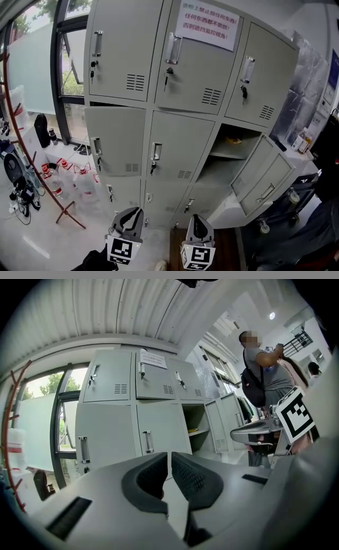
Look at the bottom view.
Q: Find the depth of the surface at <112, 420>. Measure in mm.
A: Close to 328 millimetres.
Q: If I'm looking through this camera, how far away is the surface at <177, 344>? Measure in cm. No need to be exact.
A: I'd estimate 150 centimetres.
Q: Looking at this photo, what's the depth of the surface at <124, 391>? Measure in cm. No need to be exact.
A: Roughly 41 centimetres from the viewpoint.
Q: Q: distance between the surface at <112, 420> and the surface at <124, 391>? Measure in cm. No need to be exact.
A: Roughly 17 centimetres in a straight line.
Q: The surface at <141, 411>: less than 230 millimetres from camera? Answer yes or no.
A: No
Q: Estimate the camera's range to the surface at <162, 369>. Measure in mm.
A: Roughly 565 millimetres.
